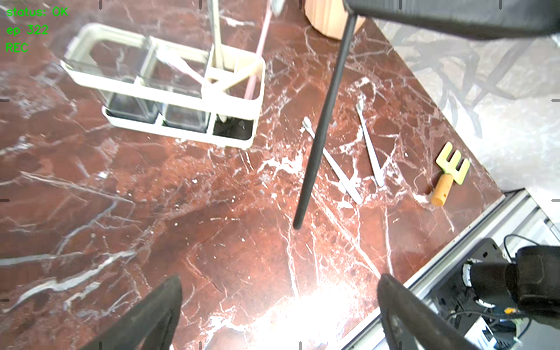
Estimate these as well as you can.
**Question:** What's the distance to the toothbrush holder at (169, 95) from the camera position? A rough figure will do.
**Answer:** The estimated depth of the toothbrush holder at (169, 95) from the camera is 0.24 metres.

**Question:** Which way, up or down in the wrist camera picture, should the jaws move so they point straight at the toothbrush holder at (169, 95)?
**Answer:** In this camera frame, the fingers aim at the toothbrush holder at (169, 95) once they move up.

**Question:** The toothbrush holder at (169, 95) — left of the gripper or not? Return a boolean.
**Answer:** True

